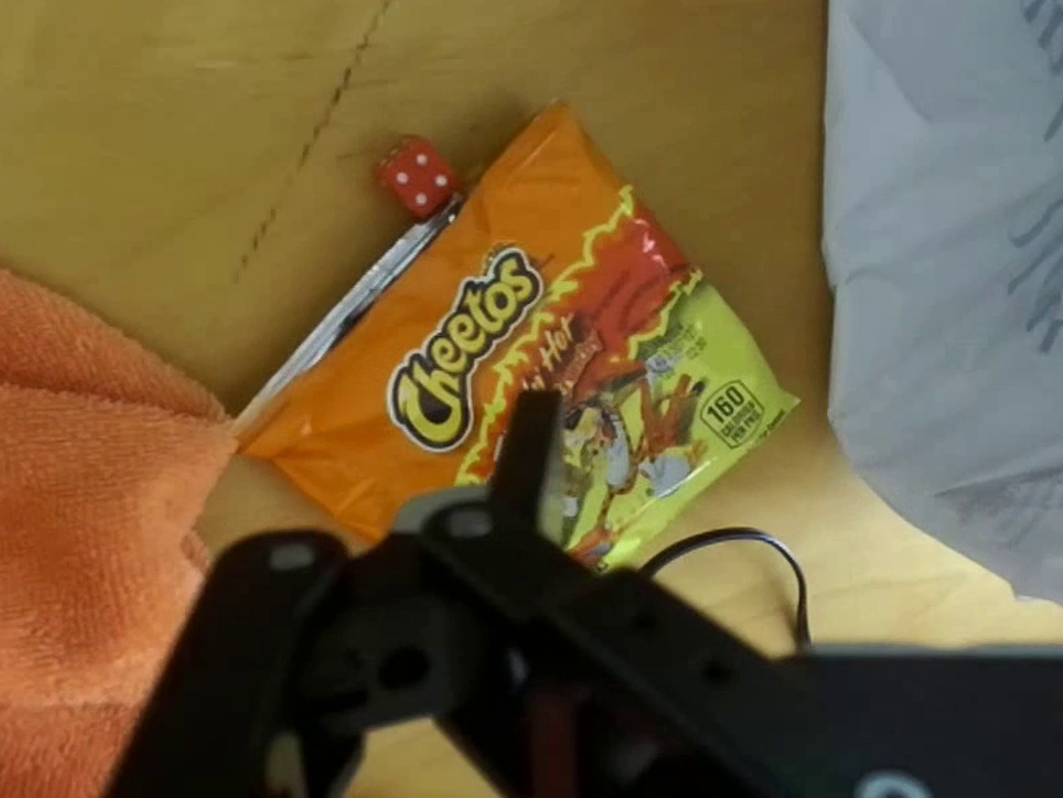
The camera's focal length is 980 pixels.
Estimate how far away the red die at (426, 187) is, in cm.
23.9
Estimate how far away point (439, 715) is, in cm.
11.6
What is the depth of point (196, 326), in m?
0.244
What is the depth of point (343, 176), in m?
0.255
